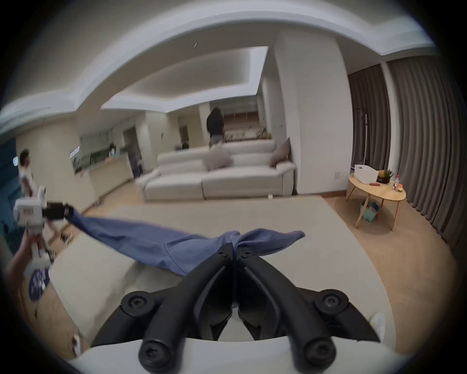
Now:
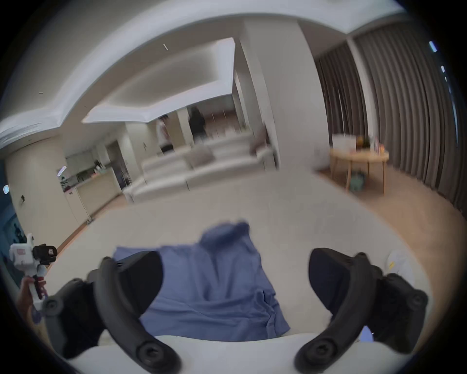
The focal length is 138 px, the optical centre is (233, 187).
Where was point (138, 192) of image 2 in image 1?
[150, 185]
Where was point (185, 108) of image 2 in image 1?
[208, 104]
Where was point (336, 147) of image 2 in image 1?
[356, 176]
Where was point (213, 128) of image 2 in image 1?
[233, 129]
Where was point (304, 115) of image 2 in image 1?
[331, 137]
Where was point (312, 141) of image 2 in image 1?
[334, 164]
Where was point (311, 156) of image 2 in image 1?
[330, 179]
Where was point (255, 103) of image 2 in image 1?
[280, 111]
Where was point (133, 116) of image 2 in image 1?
[153, 106]
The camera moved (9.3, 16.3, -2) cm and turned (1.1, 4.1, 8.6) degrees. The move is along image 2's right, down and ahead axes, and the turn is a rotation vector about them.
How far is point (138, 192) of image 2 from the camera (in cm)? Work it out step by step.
Match in image 1: (150, 185)
Lens distortion: too large to triangulate
Estimated depth ≈ 204.3 cm
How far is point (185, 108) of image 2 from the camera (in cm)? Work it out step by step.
Match in image 1: (208, 104)
Lens distortion: too large to triangulate
Estimated depth ≈ 501.9 cm
